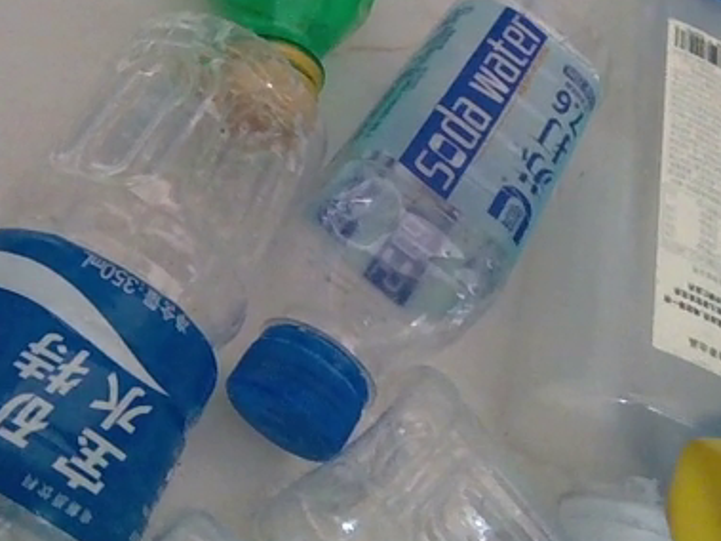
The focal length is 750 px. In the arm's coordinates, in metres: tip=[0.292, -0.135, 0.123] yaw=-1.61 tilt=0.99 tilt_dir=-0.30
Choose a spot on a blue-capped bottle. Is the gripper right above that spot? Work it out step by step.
Blue-capped bottle: pixel (44, 385)
Where the gripper would land: (185, 523)
Gap right in the image ≈ -0.029 m
Gap up in the image ≈ 0.021 m
Image right, in the arm's axes = (cos(yaw), sin(yaw)) = (cos(-1.61), sin(-1.61)) = (-0.039, -0.999)
Image up, in the arm's axes = (-sin(yaw), cos(yaw)) = (0.999, -0.039)
Move = gap right × image right + gap up × image up = -0.029 × (-0.039, -0.999) + 0.021 × (0.999, -0.039) = (0.022, 0.028) m
New position = tip + move = (0.292, -0.135) + (0.022, 0.028) = (0.314, -0.107) m
Length of the move = √(0.022² + 0.028²) = 0.036 m
Lined up (within 0.02 m)? 0.036 ≥ 0.02, so no
